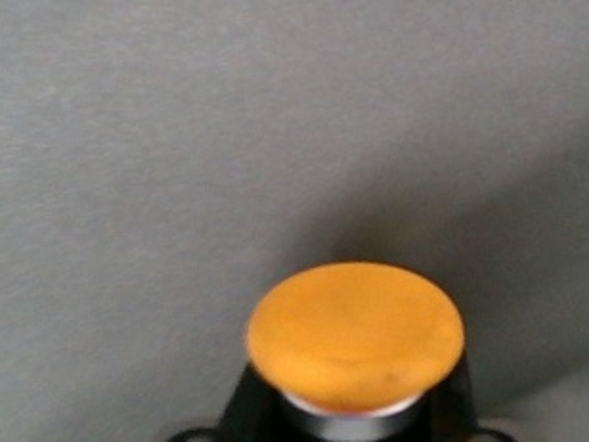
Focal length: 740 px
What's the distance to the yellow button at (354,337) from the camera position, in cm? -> Roughly 12.6 cm.
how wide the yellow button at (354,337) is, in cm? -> Looks like 3.7 cm.
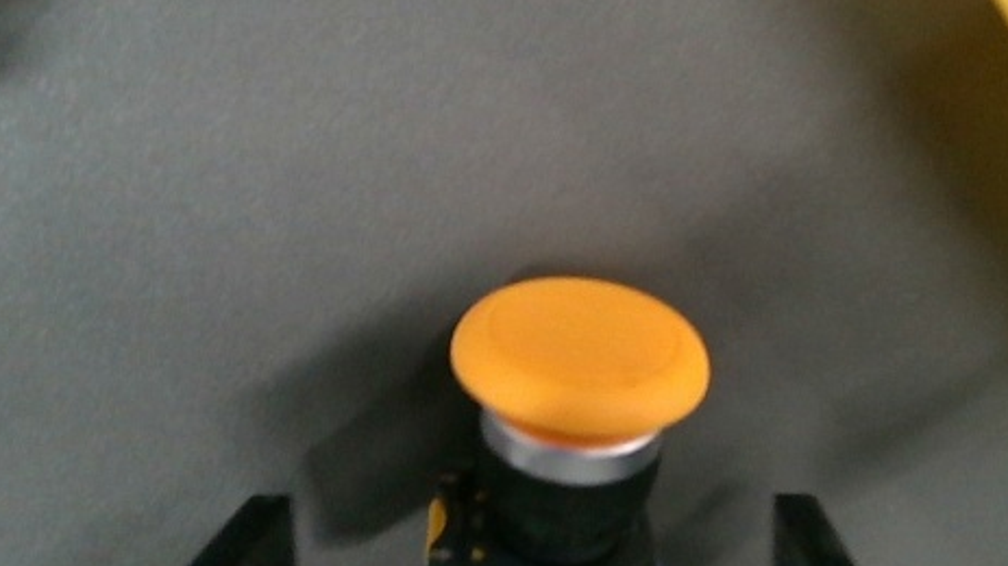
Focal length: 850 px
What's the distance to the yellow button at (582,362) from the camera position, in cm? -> Roughly 11.2 cm.
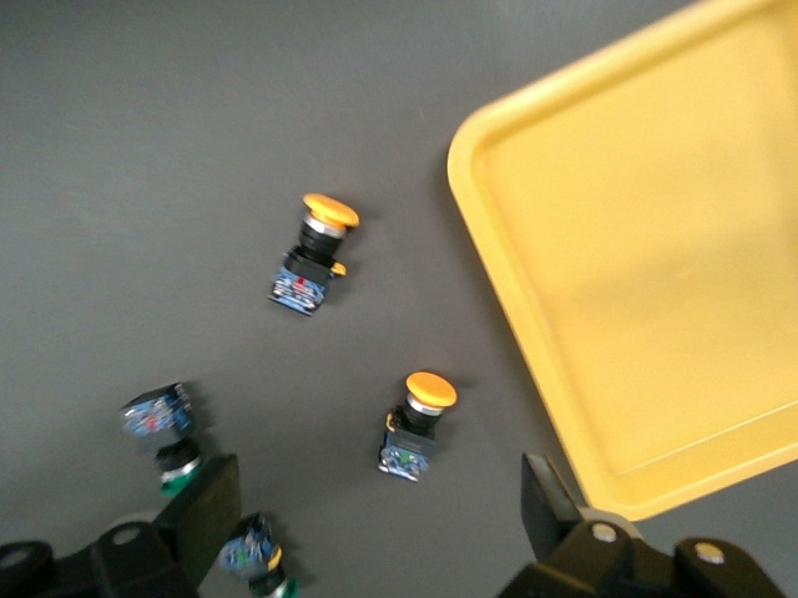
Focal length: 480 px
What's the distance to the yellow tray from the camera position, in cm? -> Roughly 33.3 cm.
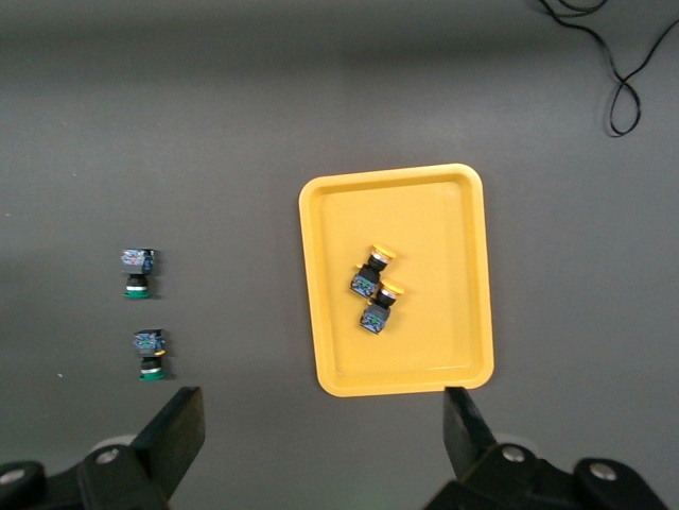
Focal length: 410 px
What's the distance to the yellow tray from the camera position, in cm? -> Roughly 61.8 cm.
